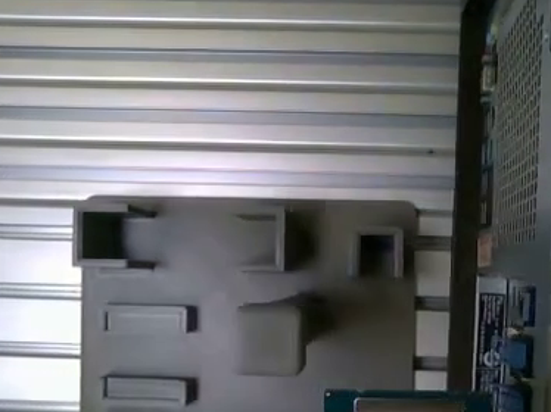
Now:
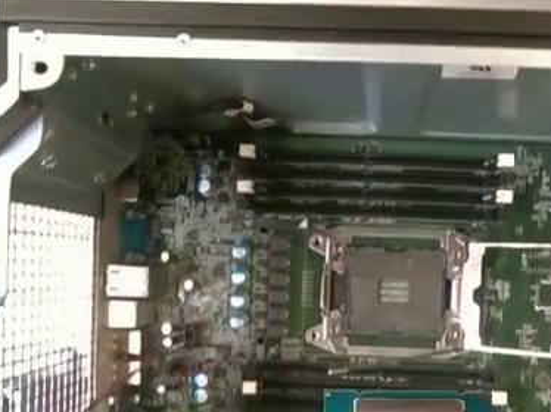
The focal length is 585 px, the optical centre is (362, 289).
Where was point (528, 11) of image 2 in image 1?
out of view
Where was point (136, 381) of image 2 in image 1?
hidden
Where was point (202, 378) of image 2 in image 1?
out of view
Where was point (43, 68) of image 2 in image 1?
out of view
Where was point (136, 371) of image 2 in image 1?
hidden
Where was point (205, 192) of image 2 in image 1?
out of view
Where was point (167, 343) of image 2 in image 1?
hidden
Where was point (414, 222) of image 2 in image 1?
out of view
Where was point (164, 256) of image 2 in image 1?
hidden
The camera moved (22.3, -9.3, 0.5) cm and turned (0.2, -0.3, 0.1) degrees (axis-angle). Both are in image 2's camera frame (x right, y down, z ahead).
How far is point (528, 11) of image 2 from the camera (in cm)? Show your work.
Match in image 1: out of view, so can't triangulate
Estimated depth: about 19.4 cm
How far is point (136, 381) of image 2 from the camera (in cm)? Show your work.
Match in image 1: hidden, so can't triangulate
Estimated depth: about 33.8 cm
